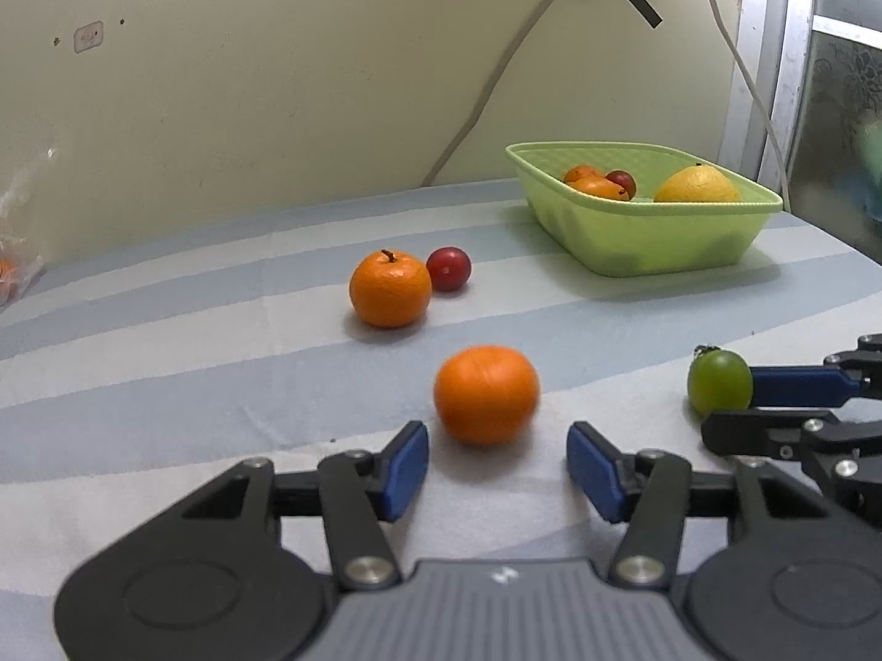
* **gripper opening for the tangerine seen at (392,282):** 0.04 meters.
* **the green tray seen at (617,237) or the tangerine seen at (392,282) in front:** The tangerine.
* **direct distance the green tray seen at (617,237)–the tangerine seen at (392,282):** 0.13 meters.
